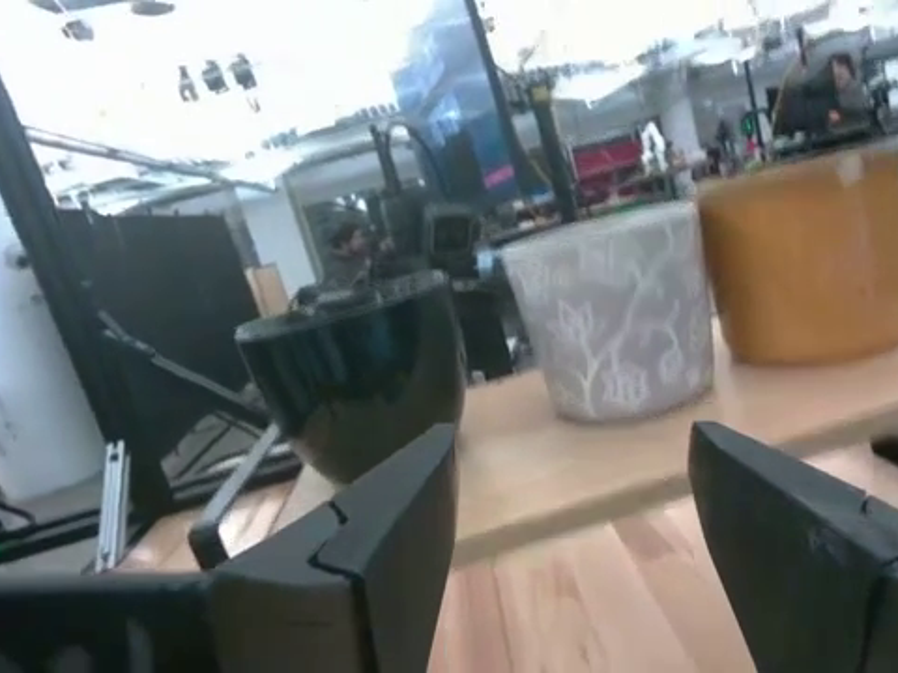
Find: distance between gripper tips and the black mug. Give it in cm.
That's about 18.3 centimetres.
